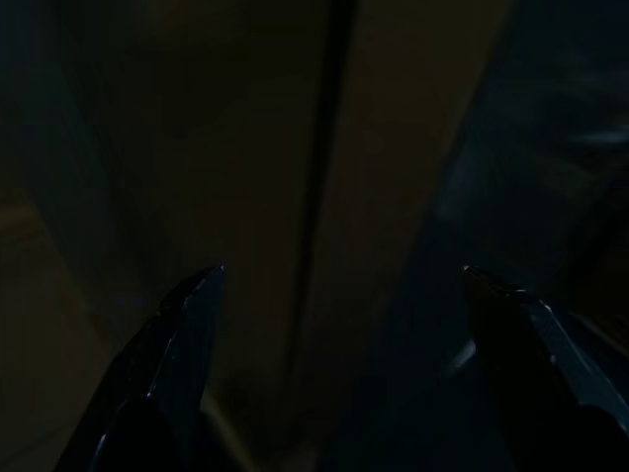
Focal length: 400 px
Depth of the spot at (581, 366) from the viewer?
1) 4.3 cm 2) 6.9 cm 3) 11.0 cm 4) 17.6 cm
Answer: 2
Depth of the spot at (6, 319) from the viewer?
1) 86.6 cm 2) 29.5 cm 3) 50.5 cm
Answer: 1
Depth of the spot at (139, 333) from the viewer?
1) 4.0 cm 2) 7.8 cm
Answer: 2
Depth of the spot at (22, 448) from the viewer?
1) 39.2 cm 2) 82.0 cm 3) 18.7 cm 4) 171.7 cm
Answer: 2
